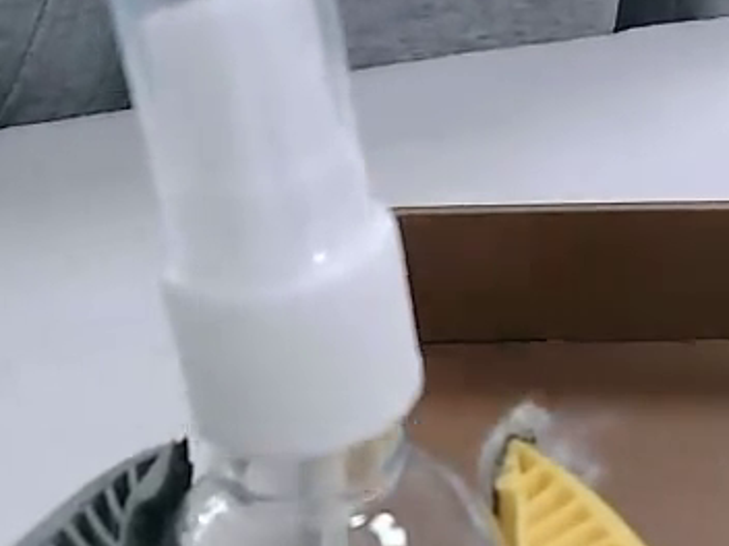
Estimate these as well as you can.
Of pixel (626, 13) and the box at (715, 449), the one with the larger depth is pixel (626, 13).
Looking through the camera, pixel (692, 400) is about 28.2 cm away.
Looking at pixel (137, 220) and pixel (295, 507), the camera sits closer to pixel (295, 507).
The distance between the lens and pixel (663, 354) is 29.7 cm.
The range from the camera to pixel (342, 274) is 9.1 cm.
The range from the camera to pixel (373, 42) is 43.7 cm.
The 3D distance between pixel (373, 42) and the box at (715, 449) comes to 24.8 cm.
